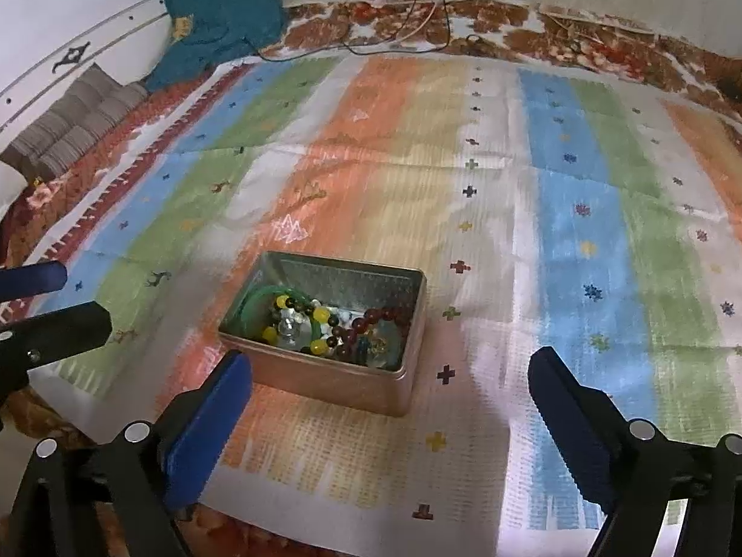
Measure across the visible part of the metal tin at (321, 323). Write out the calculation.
True size ≈ 11.1 cm
Edges: (308, 396), (334, 259)
Apparent size = √((334 − 308)² + (396 − 259)²) = 139 px
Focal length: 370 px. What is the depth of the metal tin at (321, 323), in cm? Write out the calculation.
Distance = focal length × true size ÷ apparent size = 370 × 11.1 ÷ 139 = 29.5 cm
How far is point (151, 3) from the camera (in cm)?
82.1
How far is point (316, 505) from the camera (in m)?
0.209
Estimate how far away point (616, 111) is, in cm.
58.0
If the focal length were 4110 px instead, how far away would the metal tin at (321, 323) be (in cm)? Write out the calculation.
Distance = focal length × true size ÷ apparent size = 4110 × 11.1 ÷ 139 = 328.2 cm
